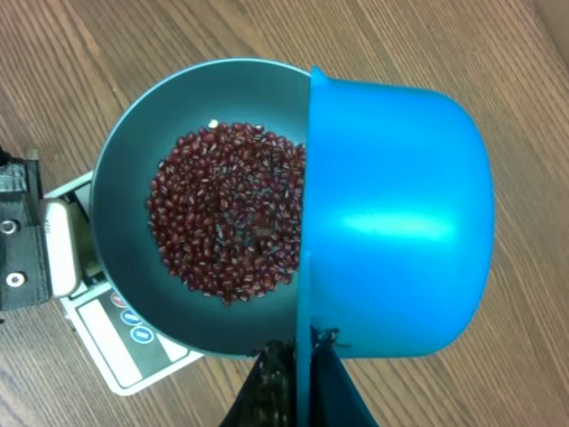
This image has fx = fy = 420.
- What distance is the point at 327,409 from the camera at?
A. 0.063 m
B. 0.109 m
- A
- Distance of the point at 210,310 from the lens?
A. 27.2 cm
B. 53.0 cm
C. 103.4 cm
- A
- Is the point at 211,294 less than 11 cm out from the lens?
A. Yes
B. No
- B
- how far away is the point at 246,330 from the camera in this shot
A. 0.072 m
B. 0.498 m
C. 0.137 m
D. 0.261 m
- D
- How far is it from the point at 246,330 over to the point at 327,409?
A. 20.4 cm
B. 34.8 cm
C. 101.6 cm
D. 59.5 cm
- A
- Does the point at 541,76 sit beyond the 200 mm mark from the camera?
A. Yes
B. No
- A
